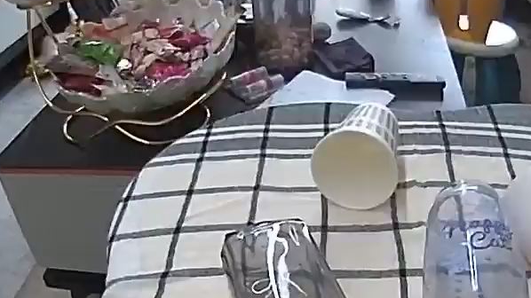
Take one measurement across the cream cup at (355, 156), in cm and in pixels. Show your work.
Actual span ≈ 7.2 cm
Edges: (310, 158), (396, 156)
Span in the image = √((396 - 310)² + (158 - 156)²) = 86 px
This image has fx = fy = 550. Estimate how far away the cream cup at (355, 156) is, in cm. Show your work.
Depth = focal length × actual span / span in the image = 550 × 7.2 / 86 = 46.0 cm
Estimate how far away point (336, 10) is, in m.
1.131
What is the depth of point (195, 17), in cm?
84.4
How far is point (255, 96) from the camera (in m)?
0.820
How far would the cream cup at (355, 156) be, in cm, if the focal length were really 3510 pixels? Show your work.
Depth = focal length × actual span / span in the image = 3510 × 7.2 / 86 = 293.9 cm
